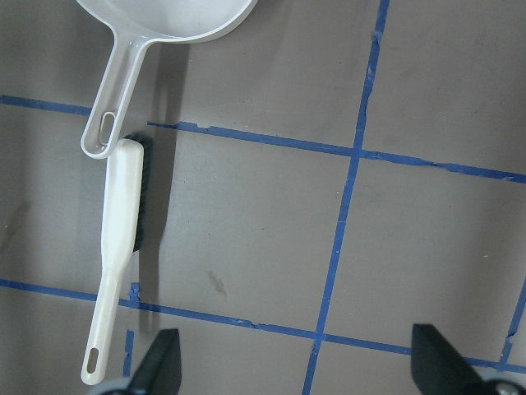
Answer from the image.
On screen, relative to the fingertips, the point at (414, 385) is lower.
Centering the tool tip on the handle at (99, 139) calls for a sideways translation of 17.7 cm left.
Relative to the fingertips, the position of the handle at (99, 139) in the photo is higher.
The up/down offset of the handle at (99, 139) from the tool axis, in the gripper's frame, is 9.0 cm up.
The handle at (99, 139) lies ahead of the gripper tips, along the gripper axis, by 23.1 cm.
